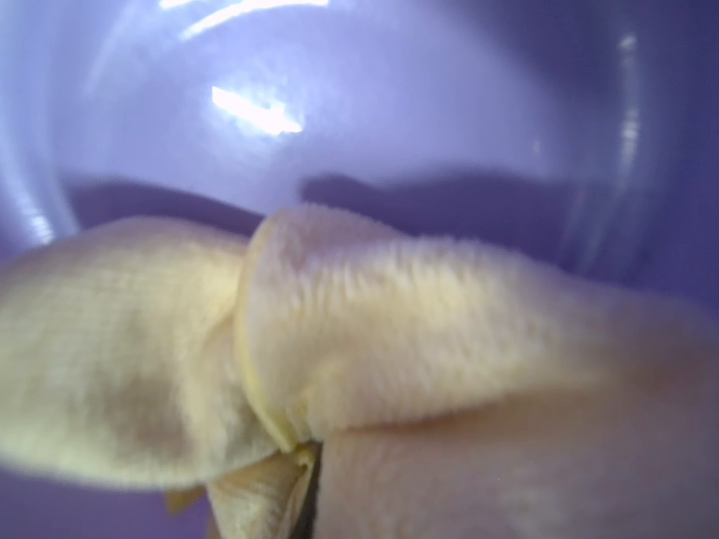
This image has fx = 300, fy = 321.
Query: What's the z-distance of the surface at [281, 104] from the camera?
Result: The camera is 7.3 centimetres from the surface at [281, 104].
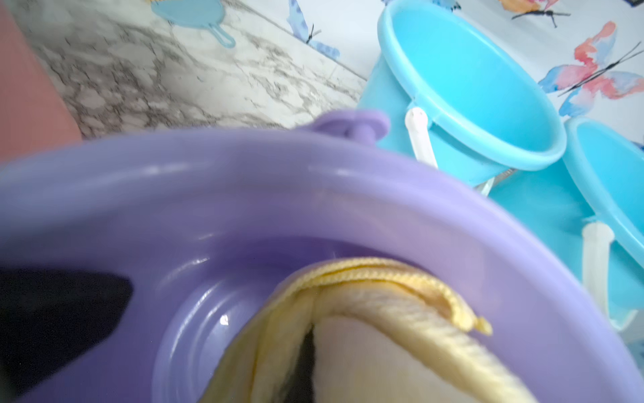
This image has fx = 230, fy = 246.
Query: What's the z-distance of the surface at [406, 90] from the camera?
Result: The camera is 18.4 centimetres from the surface at [406, 90].
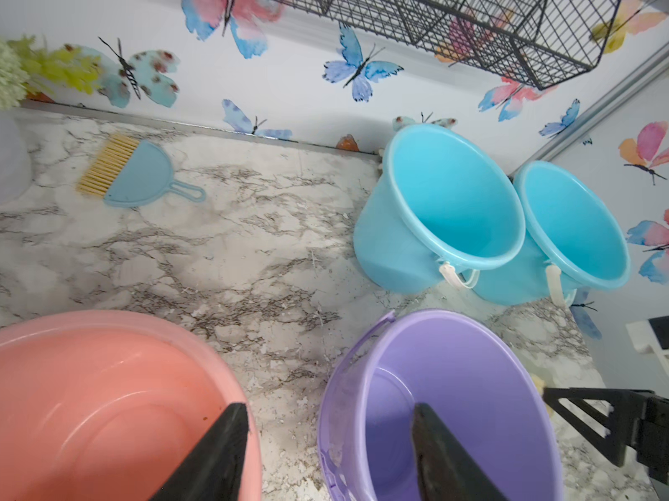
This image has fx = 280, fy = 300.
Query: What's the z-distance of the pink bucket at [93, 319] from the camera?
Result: The camera is 17.6 centimetres from the pink bucket at [93, 319].
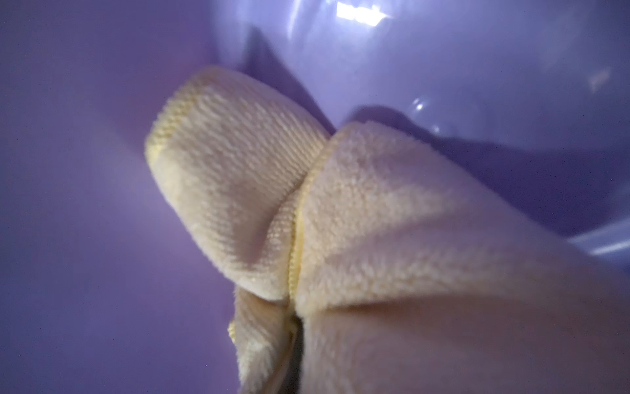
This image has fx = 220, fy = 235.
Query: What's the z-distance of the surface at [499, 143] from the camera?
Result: The camera is 7.7 centimetres from the surface at [499, 143].
